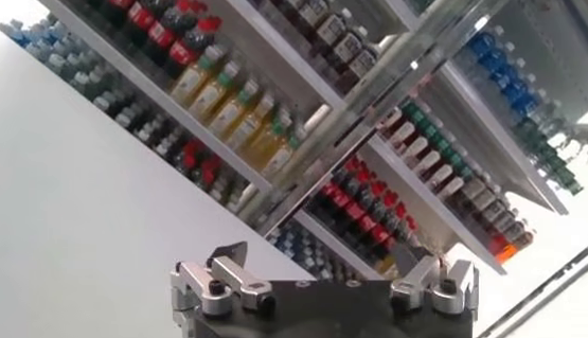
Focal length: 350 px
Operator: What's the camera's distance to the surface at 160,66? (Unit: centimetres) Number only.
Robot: 101.6
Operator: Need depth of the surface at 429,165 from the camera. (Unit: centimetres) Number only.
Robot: 122.2
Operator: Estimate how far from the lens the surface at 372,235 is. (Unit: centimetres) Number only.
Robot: 126.4
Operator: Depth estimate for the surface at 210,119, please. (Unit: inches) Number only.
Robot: 42.5
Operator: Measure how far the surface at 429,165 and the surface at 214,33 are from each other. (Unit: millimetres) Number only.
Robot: 854
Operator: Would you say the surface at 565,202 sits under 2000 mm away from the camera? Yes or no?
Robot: Yes.
